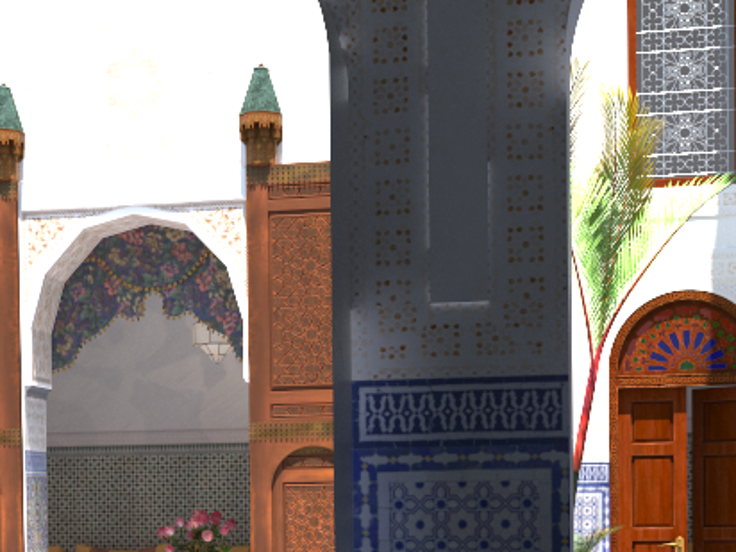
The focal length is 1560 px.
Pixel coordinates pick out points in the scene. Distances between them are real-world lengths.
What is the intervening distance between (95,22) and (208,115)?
69 centimetres

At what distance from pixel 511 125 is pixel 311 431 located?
15.5 feet

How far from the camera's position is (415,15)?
231 centimetres

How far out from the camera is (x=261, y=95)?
709cm

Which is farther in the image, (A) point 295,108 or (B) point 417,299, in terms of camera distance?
(A) point 295,108

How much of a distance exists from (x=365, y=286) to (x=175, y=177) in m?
5.02

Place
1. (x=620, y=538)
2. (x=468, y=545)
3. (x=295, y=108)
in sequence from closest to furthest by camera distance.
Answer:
(x=468, y=545), (x=620, y=538), (x=295, y=108)

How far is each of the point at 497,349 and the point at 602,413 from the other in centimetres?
463

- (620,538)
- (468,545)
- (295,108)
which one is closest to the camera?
(468,545)

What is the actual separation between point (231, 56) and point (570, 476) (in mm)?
5381

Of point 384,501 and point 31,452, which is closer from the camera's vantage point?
point 384,501

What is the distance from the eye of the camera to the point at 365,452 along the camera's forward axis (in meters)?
2.23

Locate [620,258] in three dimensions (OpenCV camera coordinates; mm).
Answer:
(953, -56, 6078)

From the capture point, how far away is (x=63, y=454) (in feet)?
31.2

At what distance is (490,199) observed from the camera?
2.26 meters

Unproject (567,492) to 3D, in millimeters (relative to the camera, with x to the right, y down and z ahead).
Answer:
(278, 300, 2179)

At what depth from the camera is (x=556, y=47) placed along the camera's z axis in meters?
2.27

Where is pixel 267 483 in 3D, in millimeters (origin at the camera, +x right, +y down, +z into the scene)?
(-445, 909, 6875)

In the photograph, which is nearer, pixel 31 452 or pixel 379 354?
pixel 379 354

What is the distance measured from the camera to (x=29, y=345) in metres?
7.21

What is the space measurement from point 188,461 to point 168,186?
266cm

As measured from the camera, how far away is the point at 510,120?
227 cm

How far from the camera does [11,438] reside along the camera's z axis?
709cm
